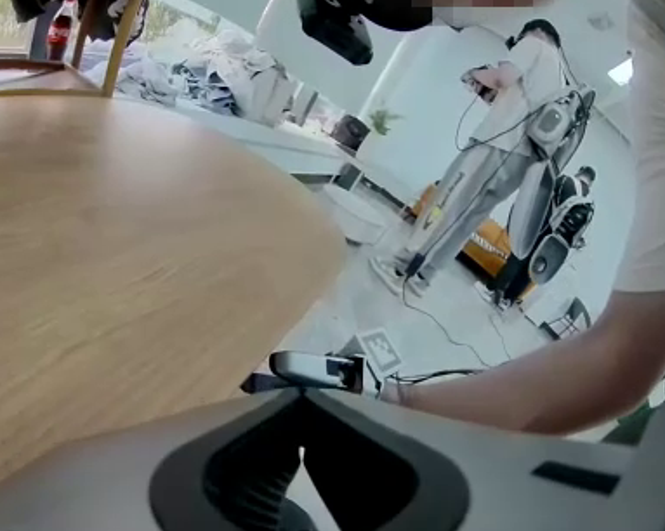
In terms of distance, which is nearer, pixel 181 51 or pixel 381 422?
pixel 381 422

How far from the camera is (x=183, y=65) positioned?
0.88 metres

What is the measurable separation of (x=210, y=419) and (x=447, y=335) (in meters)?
1.71

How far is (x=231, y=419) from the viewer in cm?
7.7

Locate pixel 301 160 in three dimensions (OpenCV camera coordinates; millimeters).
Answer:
(-211, -741, 1755)

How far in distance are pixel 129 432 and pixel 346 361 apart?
10.71 inches

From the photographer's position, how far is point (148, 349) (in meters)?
0.12

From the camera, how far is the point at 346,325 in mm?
1164

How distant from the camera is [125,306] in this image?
0.416 feet

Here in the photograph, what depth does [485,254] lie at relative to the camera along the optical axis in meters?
3.28

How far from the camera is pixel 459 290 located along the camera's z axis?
7.523 ft

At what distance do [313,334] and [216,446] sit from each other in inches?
39.47

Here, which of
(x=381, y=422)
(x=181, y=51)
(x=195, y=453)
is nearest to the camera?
(x=195, y=453)

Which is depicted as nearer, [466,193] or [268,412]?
[268,412]

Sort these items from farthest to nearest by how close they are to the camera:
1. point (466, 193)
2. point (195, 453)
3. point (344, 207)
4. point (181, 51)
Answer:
point (344, 207), point (466, 193), point (181, 51), point (195, 453)

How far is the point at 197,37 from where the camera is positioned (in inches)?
32.72

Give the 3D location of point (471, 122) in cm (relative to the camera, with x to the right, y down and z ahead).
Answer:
(180.0, -180.8, 295.0)

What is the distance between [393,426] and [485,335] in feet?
7.07

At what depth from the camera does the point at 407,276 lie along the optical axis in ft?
5.60

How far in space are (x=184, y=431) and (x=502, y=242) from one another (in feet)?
13.83

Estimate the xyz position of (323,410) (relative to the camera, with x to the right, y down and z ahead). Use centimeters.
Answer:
(-0.2, 5.4, 9.0)

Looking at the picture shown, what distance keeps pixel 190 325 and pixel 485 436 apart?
0.517 feet

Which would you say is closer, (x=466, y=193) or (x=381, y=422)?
(x=381, y=422)
